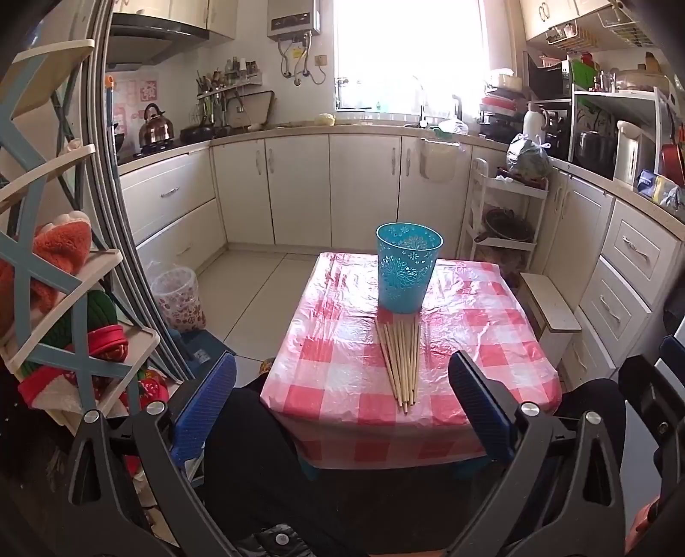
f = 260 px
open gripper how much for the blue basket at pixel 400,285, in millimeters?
109 millimeters
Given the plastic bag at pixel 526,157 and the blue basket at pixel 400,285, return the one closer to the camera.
the blue basket
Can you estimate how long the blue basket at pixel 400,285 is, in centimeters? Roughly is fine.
20 centimeters
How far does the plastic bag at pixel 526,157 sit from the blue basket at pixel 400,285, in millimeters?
916 millimeters
